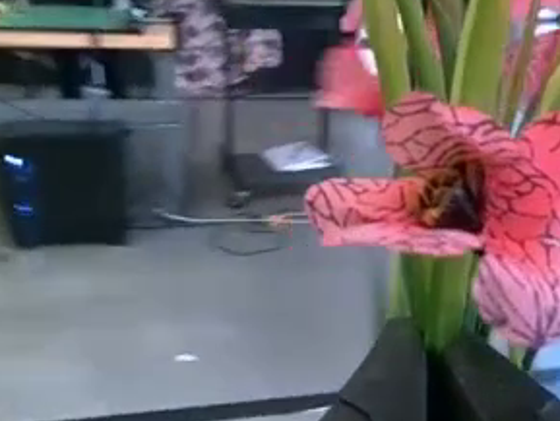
Prompt: Guess how far the pink sprig at <481, 214> is from the lens.
[A] 0.10m
[B] 0.21m
[C] 0.14m
Response: [A] 0.10m

Prompt: Guess how far point <57, 179> is from the lens.
[A] 5.16m
[B] 2.62m
Response: [B] 2.62m

Prompt: Guess how far point <148, 43> is from the lens.
[A] 2.58m
[B] 1.40m
Response: [A] 2.58m

Prompt: Guess how far point <86, 138> is from the lens.
[A] 5.78m
[B] 1.72m
[C] 3.86m
[D] 2.58m
Response: [D] 2.58m

